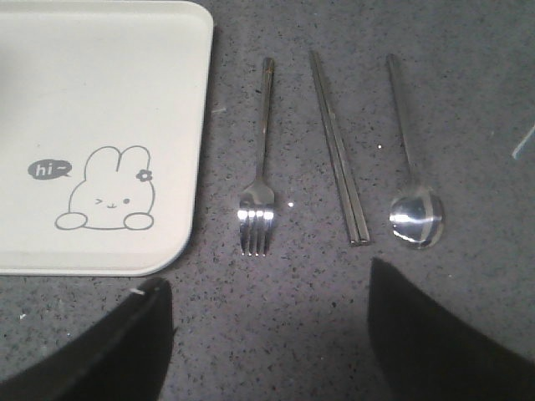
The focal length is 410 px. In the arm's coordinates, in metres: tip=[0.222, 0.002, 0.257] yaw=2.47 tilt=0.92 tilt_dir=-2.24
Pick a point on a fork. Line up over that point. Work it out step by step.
Fork: pixel (257, 198)
Spot straight below the gripper: (277, 379)
Error right in the picture ≈ -0.012 m
Error up in the picture ≈ 0.120 m
Picture right, in the arm's axes = (cos(yaw), sin(yaw)) = (cos(2.47), sin(2.47)) = (-0.783, 0.622)
Picture up, in the arm's axes = (-sin(yaw), cos(yaw)) = (-0.622, -0.783)
Move = error right × picture right + error up × picture up = -0.012 × (-0.783, 0.622) + 0.120 × (-0.622, -0.783) = (-0.065, -0.101) m
Target = tip + move = (0.222, 0.002) + (-0.065, -0.101) = (0.157, -0.099) m
Distance to move = √((-0.065)² + (-0.101)²) = 0.120 m
Lined up to begin with (within 0.02 m)? 0.120 ≥ 0.02, so no
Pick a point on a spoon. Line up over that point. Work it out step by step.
Spoon: pixel (416, 210)
Spot straight below the gripper: (277, 379)
Error right in the picture ≈ 0.101 m
Error up in the picture ≈ 0.107 m
Picture right, in the arm's axes = (cos(yaw), sin(yaw)) = (cos(2.47), sin(2.47)) = (-0.783, 0.622)
Picture up, in the arm's axes = (-sin(yaw), cos(yaw)) = (-0.622, -0.783)
Move = error right × picture right + error up × picture up = 0.101 × (-0.783, 0.622) + 0.107 × (-0.622, -0.783) = (-0.146, -0.021) m
Target = tip + move = (0.222, 0.002) + (-0.146, -0.021) = (0.076, -0.019) m
Distance to move = √((-0.146)² + (-0.021)²) = 0.148 m
Lined up to begin with (within 0.02 m)? 0.148 ≥ 0.02, so no
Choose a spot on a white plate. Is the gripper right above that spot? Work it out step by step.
White plate: pixel (103, 78)
Spot straight below the gripper: (277, 379)
Error right in the picture ≈ -0.144 m
Error up in the picture ≈ 0.237 m
Picture right, in the arm's axes = (cos(yaw), sin(yaw)) = (cos(2.47), sin(2.47)) = (-0.783, 0.622)
Picture up, in the arm's axes = (-sin(yaw), cos(yaw)) = (-0.622, -0.783)
Move = error right × picture right + error up × picture up = -0.144 × (-0.783, 0.622) + 0.237 × (-0.622, -0.783) = (-0.035, -0.275) m
Target = tip + move = (0.222, 0.002) + (-0.035, -0.275) = (0.187, -0.273) m
Distance to move = √((-0.035)² + (-0.275)²) = 0.277 m
Lined up (within 0.02 m)? 0.277 ≥ 0.02, so no
